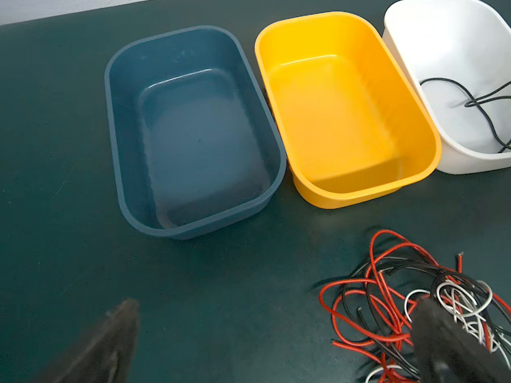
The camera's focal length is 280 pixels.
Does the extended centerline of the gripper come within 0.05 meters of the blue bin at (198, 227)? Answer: No.
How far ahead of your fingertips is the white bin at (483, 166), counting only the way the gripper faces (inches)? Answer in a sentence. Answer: For the fingertips to be even with the white bin at (483, 166), the arm must advance 8.5 inches.
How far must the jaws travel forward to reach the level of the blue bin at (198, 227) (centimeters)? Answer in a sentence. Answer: Looking down the gripper's axis, the fingertips are behind the blue bin at (198, 227) by 13.4 centimeters.
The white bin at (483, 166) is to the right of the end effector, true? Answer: Yes.
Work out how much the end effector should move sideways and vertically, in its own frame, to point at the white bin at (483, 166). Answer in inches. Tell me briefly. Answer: The gripper should go 9.3 inches right and 2.4 inches down.
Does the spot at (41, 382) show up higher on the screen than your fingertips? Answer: No.
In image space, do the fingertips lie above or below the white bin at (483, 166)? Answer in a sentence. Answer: In the 2D image, the fingertips are below the white bin at (483, 166).
